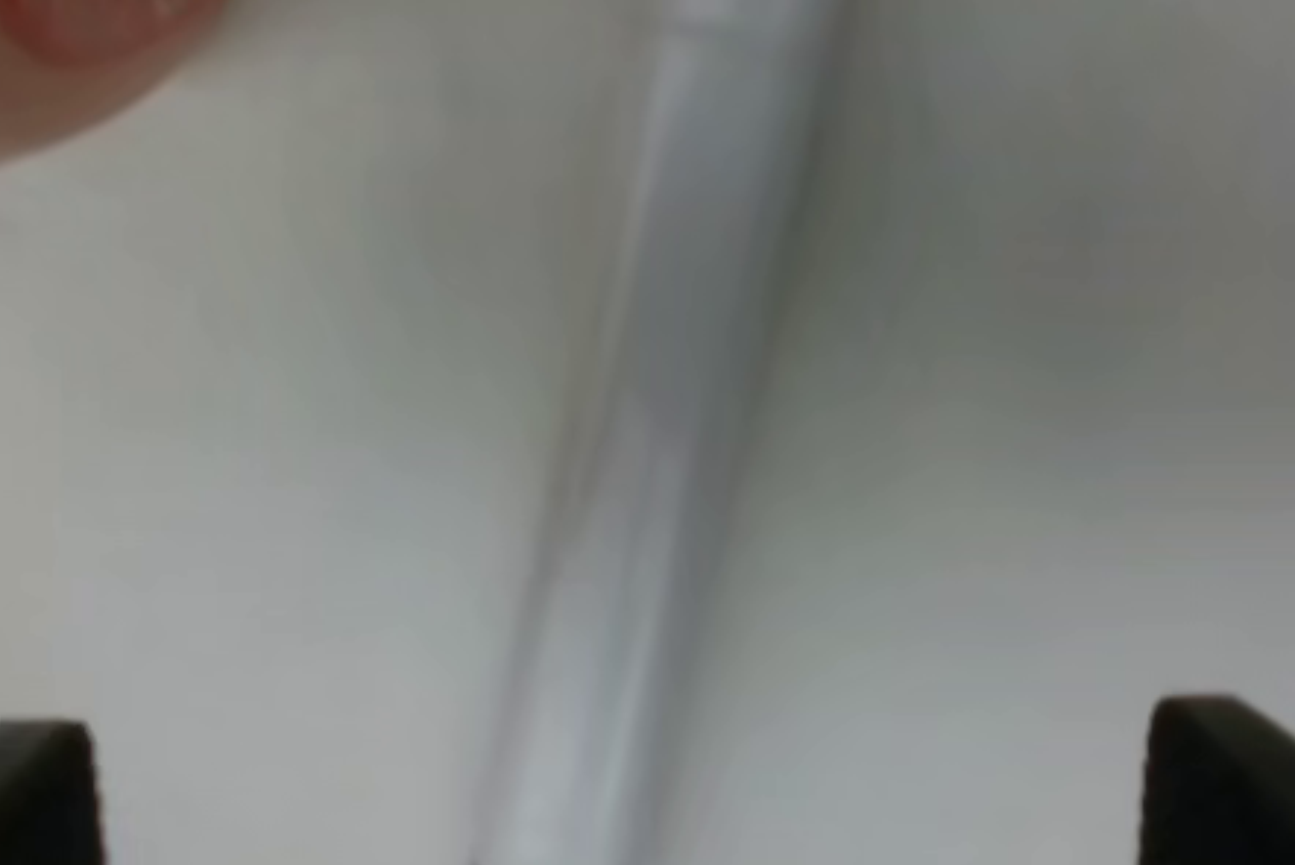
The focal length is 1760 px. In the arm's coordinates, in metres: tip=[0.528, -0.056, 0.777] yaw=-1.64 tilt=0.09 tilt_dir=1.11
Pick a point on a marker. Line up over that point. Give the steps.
Marker: pixel (695, 315)
Going straight down, the gripper lands at: (655, 478)
Gap right in the picture ≈ 0.003 m
Gap up in the picture ≈ 0.017 m
Picture right, in the arm's axes = (cos(yaw), sin(yaw)) = (cos(-1.64), sin(-1.64)) = (-0.069, -0.998)
Picture up, in the arm's axes = (-sin(yaw), cos(yaw)) = (0.998, -0.069)
Move = gap right · picture right + gap up · picture up = 0.003 · (-0.069, -0.998) + 0.017 · (0.998, -0.069) = (0.017, -0.004) m
Goal = tip + move = (0.528, -0.056) + (0.017, -0.004) = (0.545, -0.060) m
Distance to move = √(0.017² + (-0.004)²) = 0.017 m
Lined up before moving (within 0.02 m)? 0.017 < 0.02, so yes
